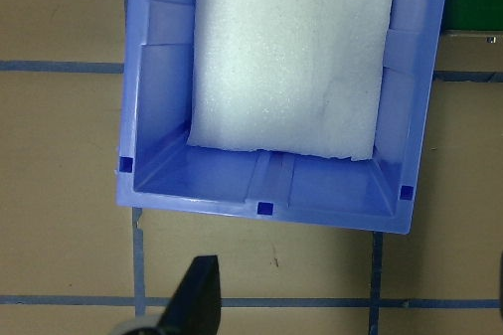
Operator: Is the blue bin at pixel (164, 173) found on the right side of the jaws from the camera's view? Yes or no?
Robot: no
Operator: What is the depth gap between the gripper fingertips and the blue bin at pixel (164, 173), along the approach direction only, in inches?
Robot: 7.3
